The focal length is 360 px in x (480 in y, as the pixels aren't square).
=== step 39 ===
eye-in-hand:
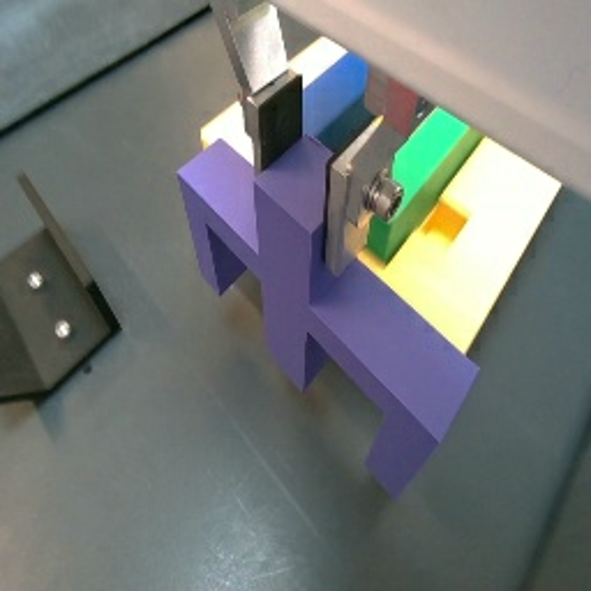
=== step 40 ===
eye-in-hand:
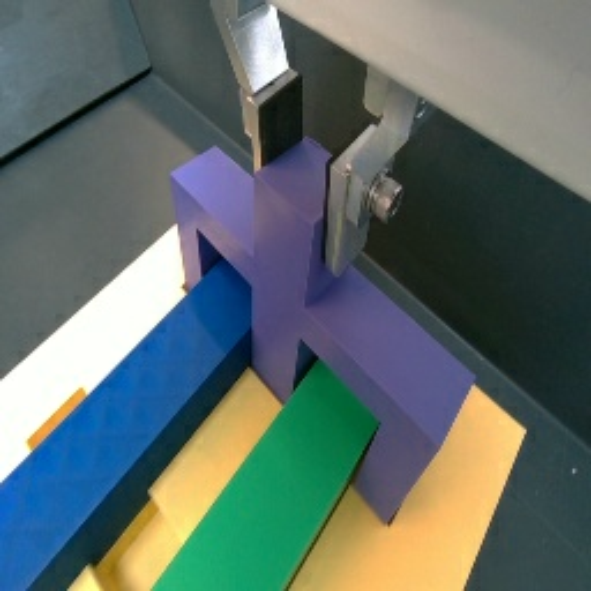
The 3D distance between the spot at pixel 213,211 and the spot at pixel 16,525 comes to 133 mm.
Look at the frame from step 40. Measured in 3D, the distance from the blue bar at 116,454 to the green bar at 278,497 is 74 mm.
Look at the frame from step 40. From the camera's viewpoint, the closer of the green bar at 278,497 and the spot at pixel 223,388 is the green bar at 278,497.
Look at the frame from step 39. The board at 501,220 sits 239 mm from the camera.
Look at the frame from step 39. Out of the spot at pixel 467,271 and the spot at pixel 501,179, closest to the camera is the spot at pixel 467,271.
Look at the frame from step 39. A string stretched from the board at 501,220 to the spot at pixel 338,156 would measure 171 mm.
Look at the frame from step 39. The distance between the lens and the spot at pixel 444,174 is 244 mm.
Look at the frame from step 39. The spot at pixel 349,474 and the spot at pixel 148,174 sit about 281 mm from each other.
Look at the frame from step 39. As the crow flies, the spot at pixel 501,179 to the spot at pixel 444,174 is 49 mm.
